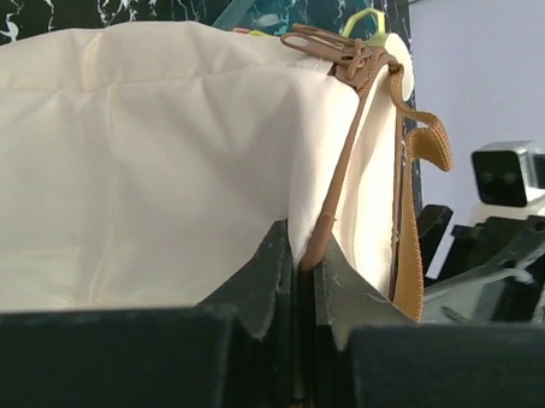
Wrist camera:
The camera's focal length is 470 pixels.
30 centimetres: is the bag at <119, 159> farther than that from the camera?
No

6 centimetres: is the point at <274, 240> farther than that from the camera?
Yes

10 centimetres: is the point at <234, 81> farther than that from the camera?
Yes

